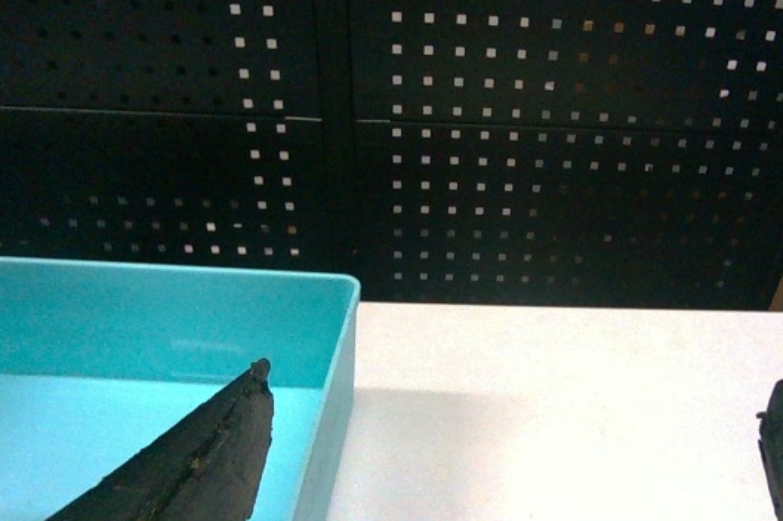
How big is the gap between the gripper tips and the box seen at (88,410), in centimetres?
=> 42.4 cm
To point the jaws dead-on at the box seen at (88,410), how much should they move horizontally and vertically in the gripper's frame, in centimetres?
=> 27.8 cm to the left, 23.1 cm down
